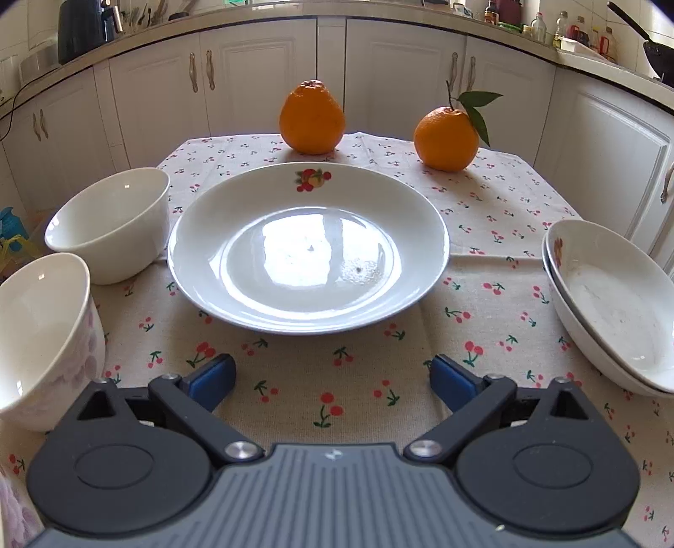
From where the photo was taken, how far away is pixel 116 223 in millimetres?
223

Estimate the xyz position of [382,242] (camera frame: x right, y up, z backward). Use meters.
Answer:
(0.037, 0.031, -0.235)

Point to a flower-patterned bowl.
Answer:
(42, 337)

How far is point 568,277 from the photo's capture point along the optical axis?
0.215 m

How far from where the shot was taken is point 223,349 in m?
0.166

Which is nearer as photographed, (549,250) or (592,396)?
(592,396)

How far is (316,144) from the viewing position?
1.158 feet

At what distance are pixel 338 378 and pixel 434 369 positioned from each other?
0.049 metres

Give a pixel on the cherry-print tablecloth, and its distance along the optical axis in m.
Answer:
[358,380], 0.155 m

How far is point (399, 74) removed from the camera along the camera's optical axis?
82.2cm

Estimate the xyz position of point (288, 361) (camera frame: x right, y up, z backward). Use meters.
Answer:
(-0.024, -0.041, -0.163)

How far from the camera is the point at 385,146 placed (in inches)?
16.16

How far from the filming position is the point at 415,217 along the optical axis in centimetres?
22.2

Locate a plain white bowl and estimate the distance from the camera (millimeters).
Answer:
(110, 224), 220 millimeters

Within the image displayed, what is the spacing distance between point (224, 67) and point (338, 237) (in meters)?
0.927

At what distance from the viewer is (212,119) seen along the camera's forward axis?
36.08 inches

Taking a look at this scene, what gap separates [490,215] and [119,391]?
1.065 feet

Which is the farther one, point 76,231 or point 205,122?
point 205,122

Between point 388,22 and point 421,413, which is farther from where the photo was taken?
point 388,22

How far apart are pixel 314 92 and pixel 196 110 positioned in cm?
81.2
